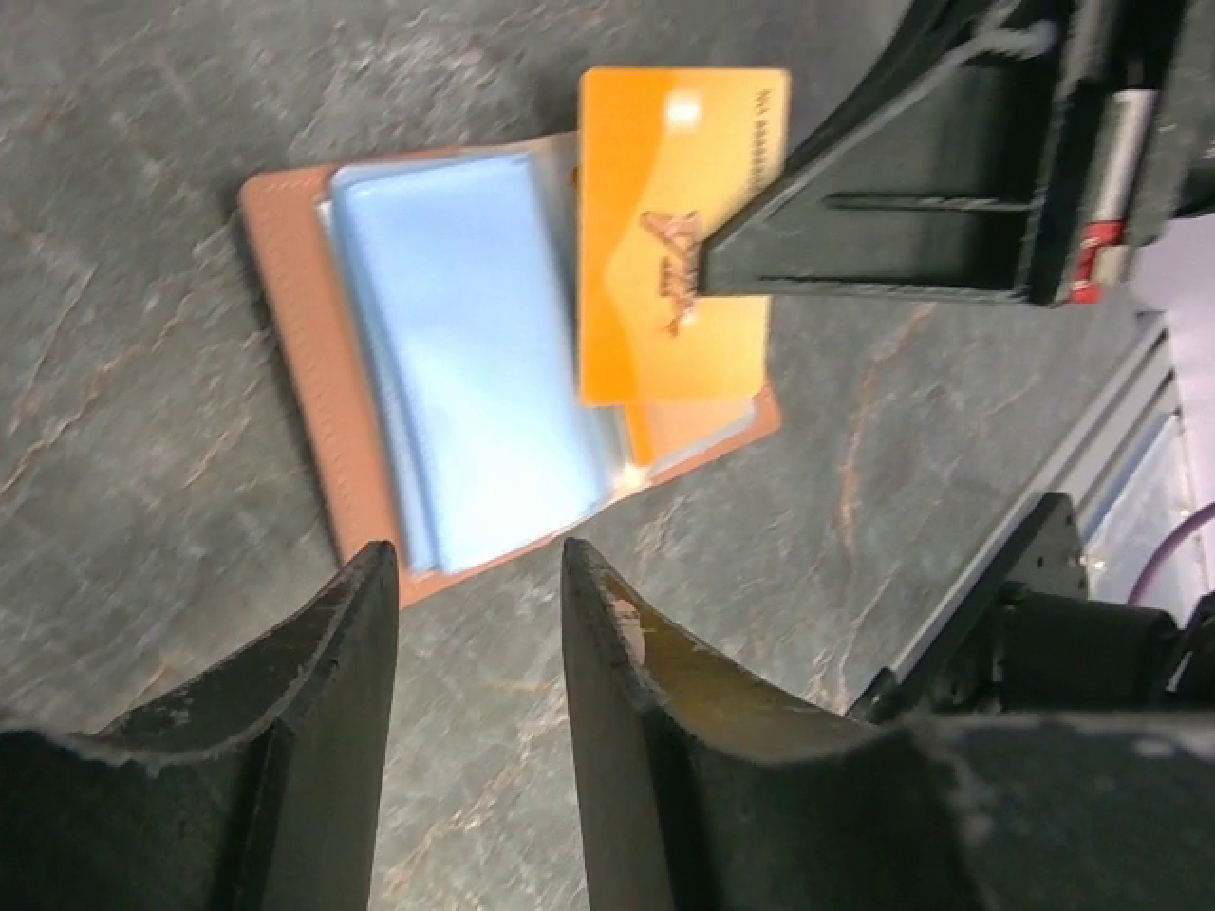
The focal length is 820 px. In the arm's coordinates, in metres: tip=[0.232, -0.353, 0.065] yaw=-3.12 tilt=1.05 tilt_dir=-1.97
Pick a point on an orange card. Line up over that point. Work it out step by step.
Orange card: pixel (684, 128)
Where the gripper would land: (345, 545)
Offset right in the picture ≈ 0.072 m
Offset up in the picture ≈ 0.102 m
Picture right, in the arm's axes = (cos(yaw), sin(yaw)) = (cos(-3.12), sin(-3.12)) = (-1.000, -0.022)
Picture up, in the arm's axes = (-sin(yaw), cos(yaw)) = (0.022, -1.000)
Move = offset right × picture right + offset up × picture up = 0.072 × (-1.000, -0.022) + 0.102 × (0.022, -1.000) = (-0.070, -0.104) m
New position = tip + move = (0.232, -0.353) + (-0.070, -0.104) = (0.162, -0.457) m
Length of the move = √((-0.070)² + (-0.104)²) = 0.125 m
Lined up before the move (within 0.02 m)? 0.125 ≥ 0.02, so no
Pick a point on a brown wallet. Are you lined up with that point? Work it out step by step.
Brown wallet: pixel (281, 198)
Where the gripper would land: (345, 545)
Offset right in the picture ≈ -0.021 m
Offset up in the picture ≈ 0.074 m
Picture right, in the arm's axes = (cos(yaw), sin(yaw)) = (cos(-3.12), sin(-3.12)) = (-1.000, -0.022)
Picture up, in the arm's axes = (-sin(yaw), cos(yaw)) = (0.022, -1.000)
Move = offset right × picture right + offset up × picture up = -0.021 × (-1.000, -0.022) + 0.074 × (0.022, -1.000) = (0.023, -0.074) m
New position = tip + move = (0.232, -0.353) + (0.023, -0.074) = (0.255, -0.427) m
Length of the move = √(0.023² + (-0.074)²) = 0.077 m
Lined up (within 0.02 m)? 0.077 ≥ 0.02, so no
